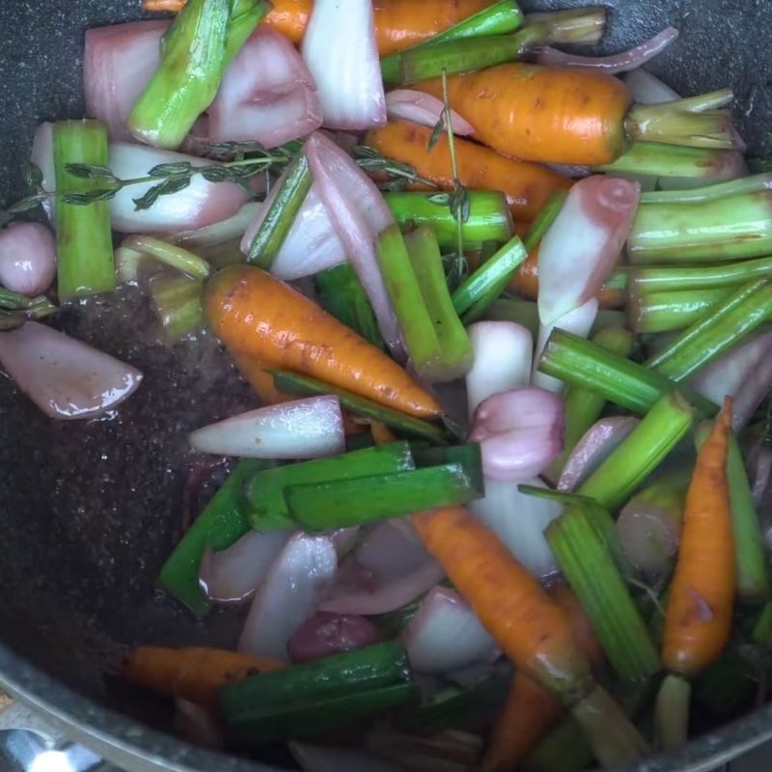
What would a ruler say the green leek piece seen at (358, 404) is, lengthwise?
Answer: 6.0 centimeters.
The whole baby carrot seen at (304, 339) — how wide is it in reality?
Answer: 2.2 centimeters.
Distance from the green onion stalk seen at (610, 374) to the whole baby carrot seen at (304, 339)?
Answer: 9.8 centimeters.
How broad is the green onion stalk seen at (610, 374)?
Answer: 1.3 centimeters.
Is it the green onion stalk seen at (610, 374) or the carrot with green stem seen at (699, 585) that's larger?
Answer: The carrot with green stem.
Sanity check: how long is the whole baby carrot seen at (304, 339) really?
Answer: 8.5 centimeters.
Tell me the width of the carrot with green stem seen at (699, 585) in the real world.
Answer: 1.8 centimeters.
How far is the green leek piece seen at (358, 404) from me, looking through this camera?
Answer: 49.3 centimeters.
